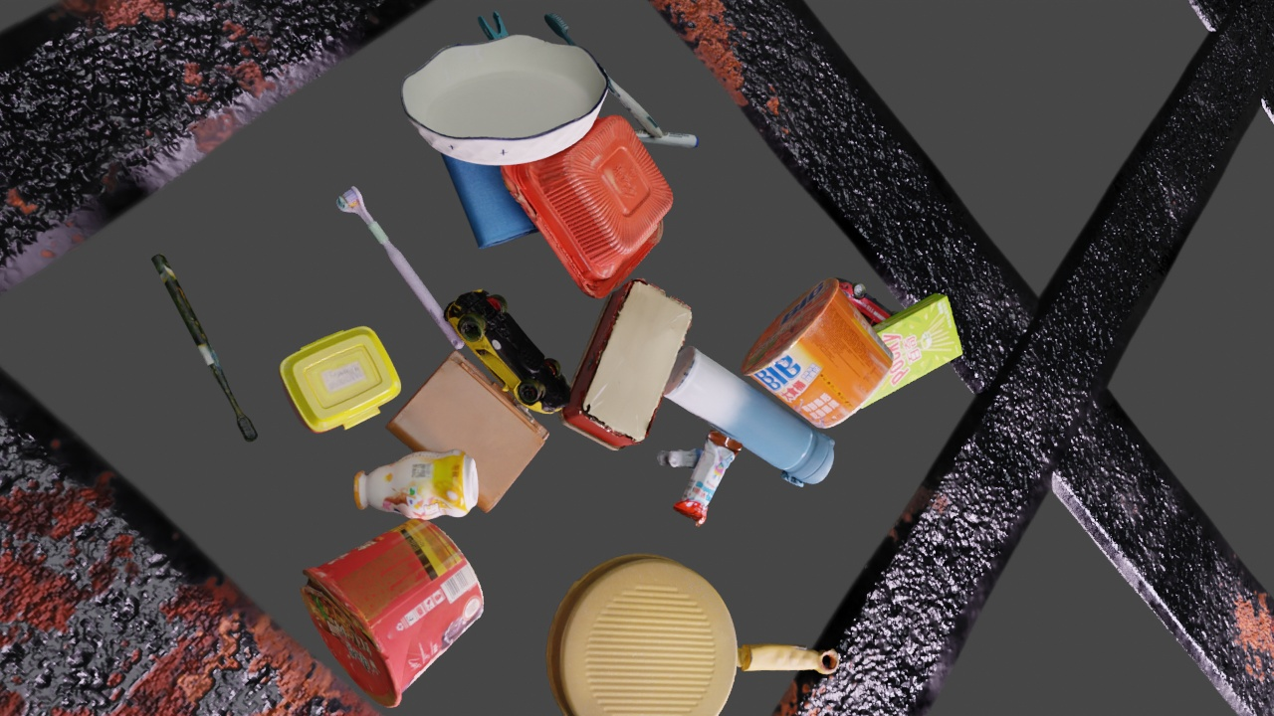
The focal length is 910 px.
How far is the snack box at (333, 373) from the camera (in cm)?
82.8
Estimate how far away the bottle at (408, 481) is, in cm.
84.5
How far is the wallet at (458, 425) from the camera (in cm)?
90.3
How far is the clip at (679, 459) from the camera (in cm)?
101.1
